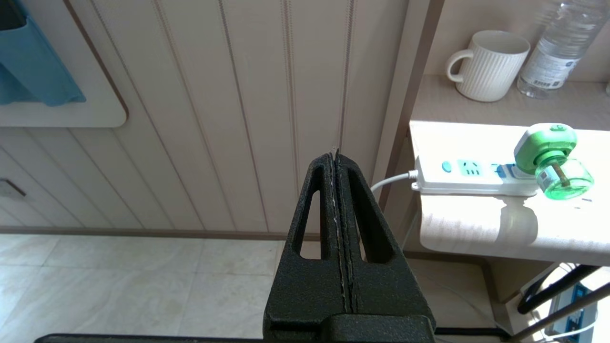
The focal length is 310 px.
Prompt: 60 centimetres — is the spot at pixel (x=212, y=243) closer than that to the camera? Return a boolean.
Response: false

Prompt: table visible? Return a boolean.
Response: true

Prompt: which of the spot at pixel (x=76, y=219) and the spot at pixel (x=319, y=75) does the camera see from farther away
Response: the spot at pixel (x=76, y=219)

